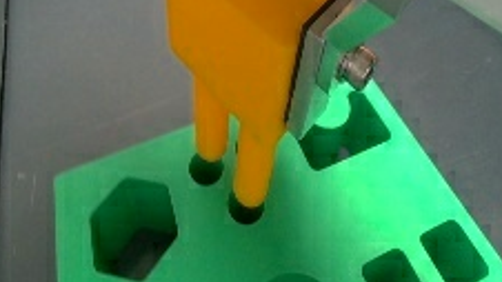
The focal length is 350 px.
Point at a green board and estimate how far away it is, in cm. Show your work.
Location: (358, 238)
Opposite edges: (58, 243), (487, 243)
Span in pixels = 487 - 58 = 429 px
Physical span ≈ 24.1 cm
Depth = focal length * physical span / span in pixels = 350 * 24.1 / 429 = 19.7 cm
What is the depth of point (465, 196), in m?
0.264
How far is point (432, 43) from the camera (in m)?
0.354
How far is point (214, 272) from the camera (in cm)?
18.7
